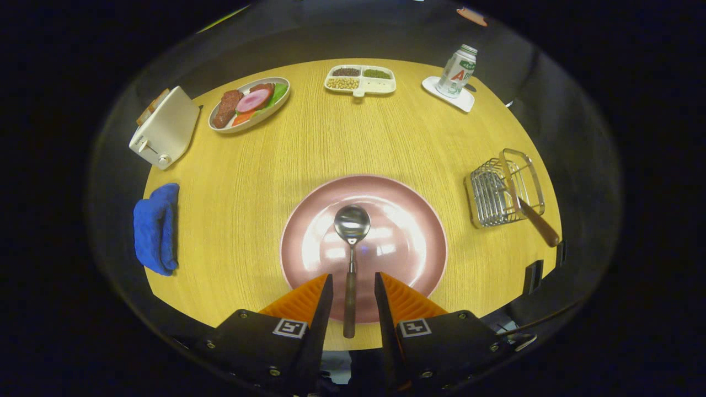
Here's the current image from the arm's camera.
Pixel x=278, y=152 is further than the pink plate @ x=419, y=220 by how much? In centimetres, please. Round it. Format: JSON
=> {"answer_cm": 4}
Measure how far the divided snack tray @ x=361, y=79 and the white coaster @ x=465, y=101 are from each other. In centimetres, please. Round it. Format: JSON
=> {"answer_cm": 27}
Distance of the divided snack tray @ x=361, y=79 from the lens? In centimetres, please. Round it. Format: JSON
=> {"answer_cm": 32}
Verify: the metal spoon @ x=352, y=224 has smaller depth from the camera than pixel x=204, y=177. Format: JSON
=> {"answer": true}
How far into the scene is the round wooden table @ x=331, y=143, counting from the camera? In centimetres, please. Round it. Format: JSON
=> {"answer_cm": 27}
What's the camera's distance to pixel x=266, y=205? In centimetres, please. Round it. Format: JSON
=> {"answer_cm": 23}
